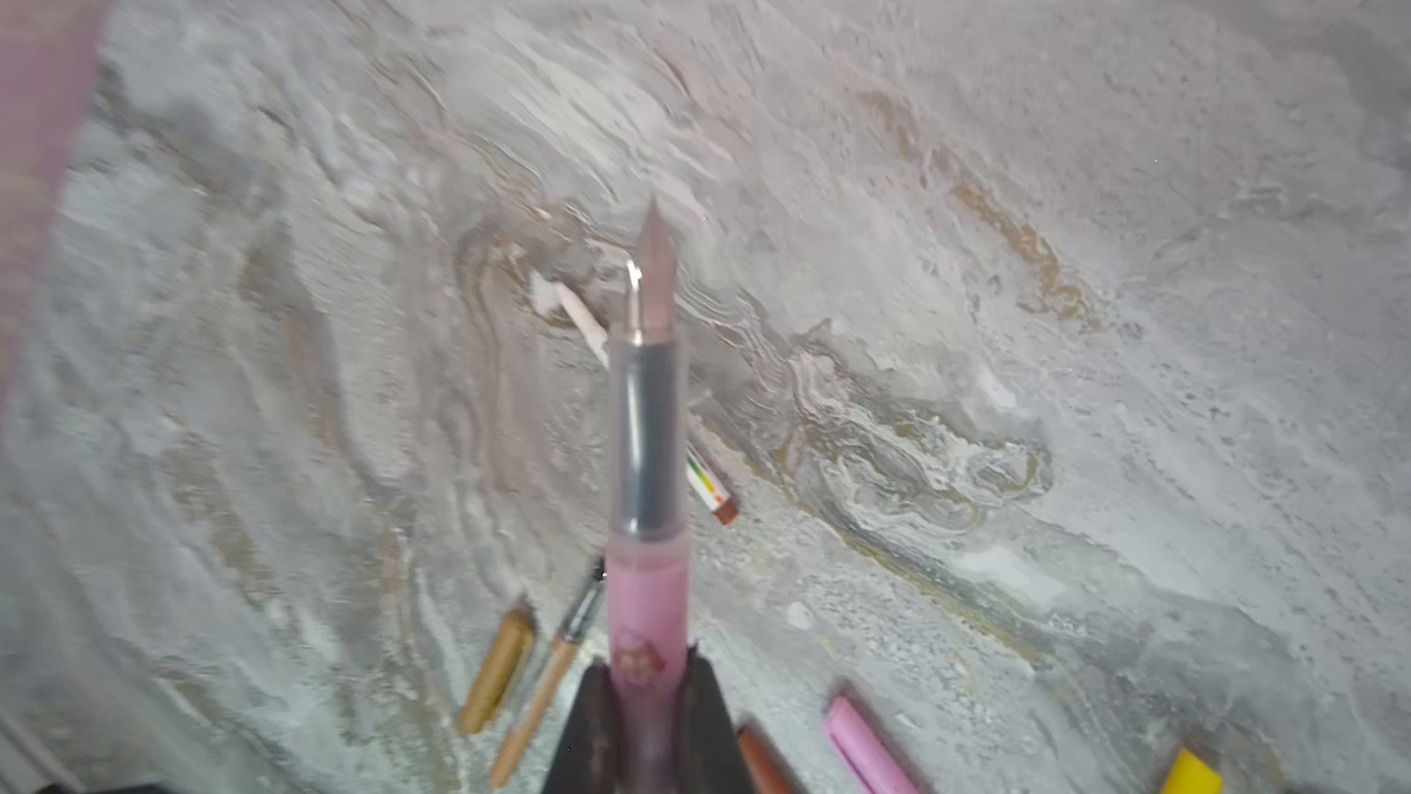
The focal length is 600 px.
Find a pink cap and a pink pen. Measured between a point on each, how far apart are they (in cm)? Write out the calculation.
Pink cap: at (853, 737), depth ~ 23.4 cm
Pink pen: at (650, 529), depth ~ 7.9 cm
Gap in the image plane ~ 14.4 cm
Depth gap = 23.4 - 7.9 = 15.5 cm
Straight-line distance = sqrt(gap in the image plane**2 + depth gap**2) = sqrt(14.4**2 + 15.5**2) = 21.2 cm
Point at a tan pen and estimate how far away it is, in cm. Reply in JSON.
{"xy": [573, 629], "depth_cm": 27.4}
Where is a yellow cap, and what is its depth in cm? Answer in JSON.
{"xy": [1192, 785], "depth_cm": 20.1}
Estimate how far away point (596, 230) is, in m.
0.29
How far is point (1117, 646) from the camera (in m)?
0.22
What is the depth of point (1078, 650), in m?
0.22
